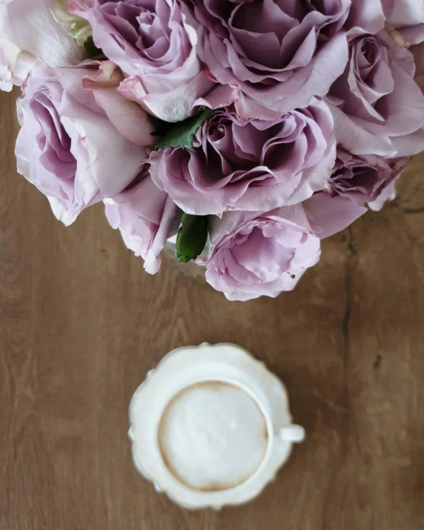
the white ceramic cup z distance from camera: 21.5 inches
depth at the spot at (x=71, y=242): 21.9 inches
measured distance the white ceramic cup @ (x=210, y=425) to the spot at (x=6, y=312): 7.1 inches
deeper of the spot at (x=6, y=312) and the green leaf @ (x=183, y=131): The spot at (x=6, y=312)
the spot at (x=7, y=293) range from camera: 22.0 inches
distance camera to the lilac rose @ (x=249, y=162): 14.0 inches
range to the spot at (x=290, y=74): 13.2 inches
